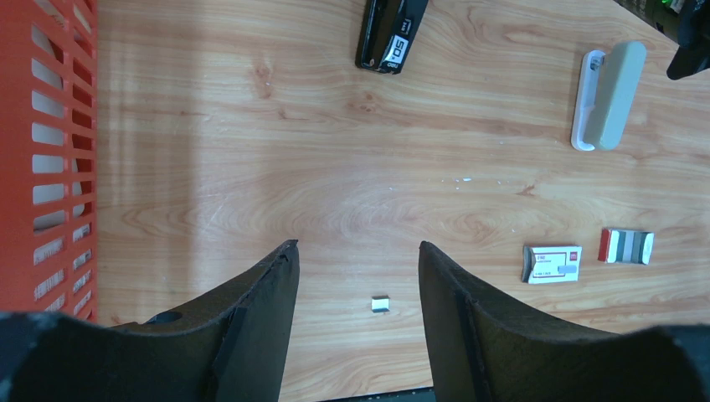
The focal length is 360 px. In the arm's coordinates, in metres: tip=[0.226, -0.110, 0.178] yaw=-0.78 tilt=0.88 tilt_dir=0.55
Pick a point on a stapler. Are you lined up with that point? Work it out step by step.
Stapler: at (393, 16)
Going straight down, the gripper lands at: (303, 215)
Error right in the picture: about 0.060 m
Error up in the picture: about 0.155 m
Picture right, in the arm's axes = (cos(yaw), sin(yaw)) = (cos(-0.78), sin(-0.78)) = (0.711, -0.703)
Picture up, in the arm's axes = (-sin(yaw), cos(yaw)) = (0.703, 0.711)
Move = error right * picture right + error up * picture up = 0.060 * (0.711, -0.703) + 0.155 * (0.703, 0.711) = (0.152, 0.068) m
Goal = tip + move = (0.226, -0.110) + (0.152, 0.068) = (0.378, -0.042) m
Length of the move = sqrt(0.152^2 + 0.068^2) = 0.167 m
Lined up (within 0.02 m)? 0.167 >= 0.02, so no
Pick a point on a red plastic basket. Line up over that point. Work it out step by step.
Red plastic basket: at (48, 27)
Going straight down, the gripper lands at: (303, 215)
Error right in the picture: about -0.139 m
Error up in the picture: about 0.103 m
Picture right, in the arm's axes = (cos(yaw), sin(yaw)) = (cos(-0.78), sin(-0.78)) = (0.711, -0.703)
Picture up, in the arm's axes = (-sin(yaw), cos(yaw)) = (0.703, 0.711)
Move = error right * picture right + error up * picture up = -0.139 * (0.711, -0.703) + 0.103 * (0.703, 0.711) = (-0.026, 0.171) m
Goal = tip + move = (0.226, -0.110) + (-0.026, 0.171) = (0.200, 0.061) m
Length of the move = sqrt((-0.026)^2 + 0.171^2) = 0.173 m
Lined up already (within 0.02 m)? 0.173 >= 0.02, so no
